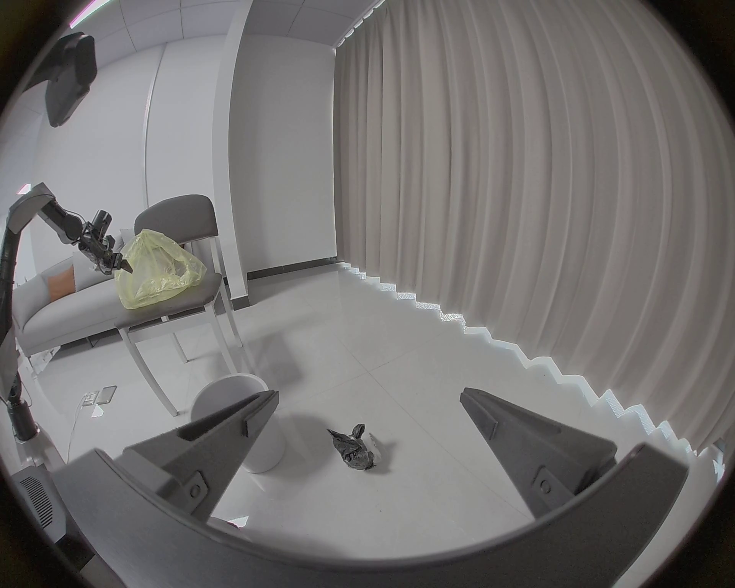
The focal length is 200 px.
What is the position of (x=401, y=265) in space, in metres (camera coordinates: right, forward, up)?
(0.258, 1.485, 0.225)

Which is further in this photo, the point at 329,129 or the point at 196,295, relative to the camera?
the point at 329,129

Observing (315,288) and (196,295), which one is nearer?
(196,295)

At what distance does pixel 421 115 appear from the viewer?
3.375ft

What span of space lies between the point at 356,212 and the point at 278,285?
104.7 cm

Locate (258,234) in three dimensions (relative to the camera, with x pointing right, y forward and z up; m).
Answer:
(-1.150, 1.886, 0.644)

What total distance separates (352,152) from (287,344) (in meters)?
1.837

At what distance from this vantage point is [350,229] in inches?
80.61

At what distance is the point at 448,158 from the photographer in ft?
3.250

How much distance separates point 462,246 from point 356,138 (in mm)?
1487

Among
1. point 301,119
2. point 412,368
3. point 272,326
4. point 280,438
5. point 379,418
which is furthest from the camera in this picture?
point 301,119

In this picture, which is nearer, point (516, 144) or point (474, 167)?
point (516, 144)

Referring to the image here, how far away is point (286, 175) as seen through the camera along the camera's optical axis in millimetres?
1849

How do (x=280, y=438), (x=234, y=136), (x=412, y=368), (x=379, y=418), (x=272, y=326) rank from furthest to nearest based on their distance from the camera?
1. (x=234, y=136)
2. (x=272, y=326)
3. (x=412, y=368)
4. (x=379, y=418)
5. (x=280, y=438)

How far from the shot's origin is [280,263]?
210.7 centimetres

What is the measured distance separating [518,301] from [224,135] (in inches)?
80.01

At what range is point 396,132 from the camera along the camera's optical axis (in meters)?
1.232

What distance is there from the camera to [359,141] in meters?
1.573

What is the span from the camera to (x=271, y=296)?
5.254 ft

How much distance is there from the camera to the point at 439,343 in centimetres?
99.7

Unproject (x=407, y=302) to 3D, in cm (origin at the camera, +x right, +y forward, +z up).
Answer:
(29.6, 145.9, -5.0)

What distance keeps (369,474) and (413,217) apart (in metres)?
1.405

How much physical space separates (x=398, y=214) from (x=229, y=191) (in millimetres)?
1250
